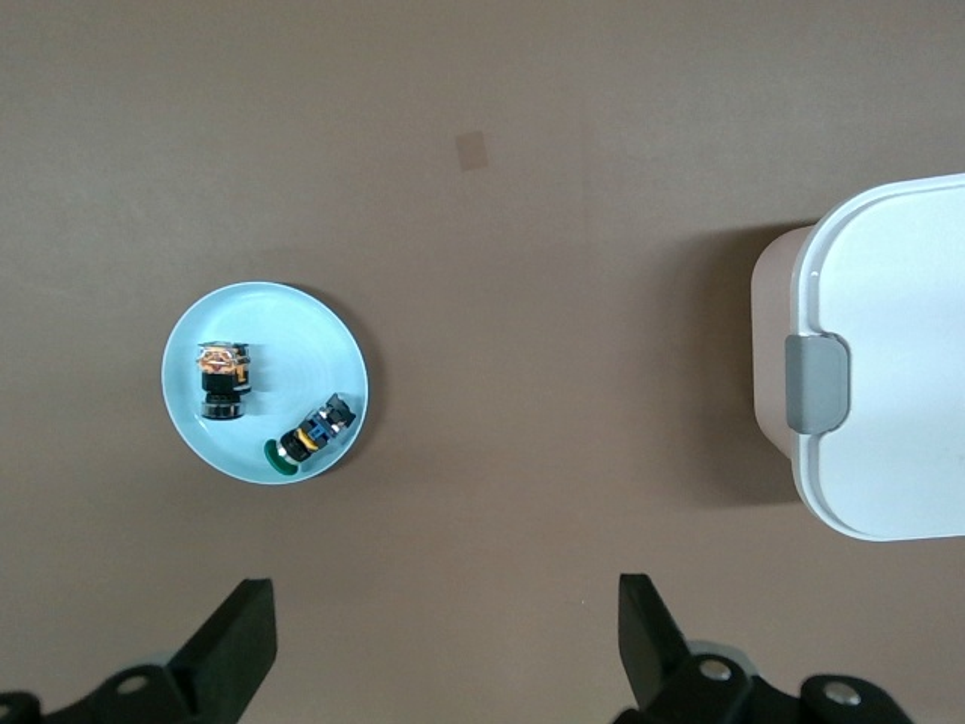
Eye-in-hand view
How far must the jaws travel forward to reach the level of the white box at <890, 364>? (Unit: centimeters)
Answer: The axial distance from the jaws to the white box at <890, 364> is 20.8 cm.
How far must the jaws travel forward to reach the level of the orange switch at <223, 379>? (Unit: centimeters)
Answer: The axial distance from the jaws to the orange switch at <223, 379> is 34.1 cm.
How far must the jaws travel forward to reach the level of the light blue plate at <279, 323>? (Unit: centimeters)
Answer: The axial distance from the jaws to the light blue plate at <279, 323> is 36.5 cm.
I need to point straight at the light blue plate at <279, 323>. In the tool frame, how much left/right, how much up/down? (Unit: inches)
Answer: To line the gripper up with the light blue plate at <279, 323> in its own frame, it should move 6.9 in to the left and 2.8 in up.
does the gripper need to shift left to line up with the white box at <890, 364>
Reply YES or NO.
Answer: NO
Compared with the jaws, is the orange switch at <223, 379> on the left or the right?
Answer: Relative to the end effector, the orange switch at <223, 379> falls on the left.
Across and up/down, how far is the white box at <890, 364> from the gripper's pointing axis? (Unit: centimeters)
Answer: To center the white box at <890, 364> on the tool axis, the gripper moves 26.5 cm to the right and 4.7 cm up.
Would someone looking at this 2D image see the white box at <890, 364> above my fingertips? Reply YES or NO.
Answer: YES.
